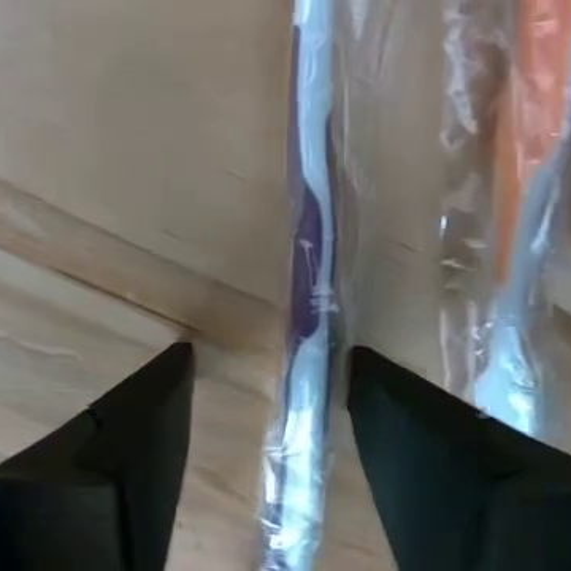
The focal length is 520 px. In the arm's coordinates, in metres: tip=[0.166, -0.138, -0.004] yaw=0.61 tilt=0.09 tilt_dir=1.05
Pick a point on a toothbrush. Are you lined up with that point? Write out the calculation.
Toothbrush: at (298, 433)
Spot straight below the gripper: (274, 379)
Error right in the picture ≈ 0.005 m
Error up in the picture ≈ -0.012 m
Picture right, in the arm's axes = (cos(yaw), sin(yaw)) = (cos(0.61), sin(0.61)) = (0.820, 0.573)
Picture up, in the arm's axes = (-sin(yaw), cos(yaw)) = (-0.573, 0.820)
Move = error right * picture right + error up * picture up = 0.005 * (0.820, 0.573) + (-0.012) * (-0.573, 0.820) = (0.011, -0.007) m
Goal = tip + move = (0.166, -0.138) + (0.011, -0.007) = (0.177, -0.145) m
Distance to move = sqrt(0.011^2 + (-0.007)^2) = 0.013 m
Lined up (within 0.02 m)? 0.013 < 0.02, so yes
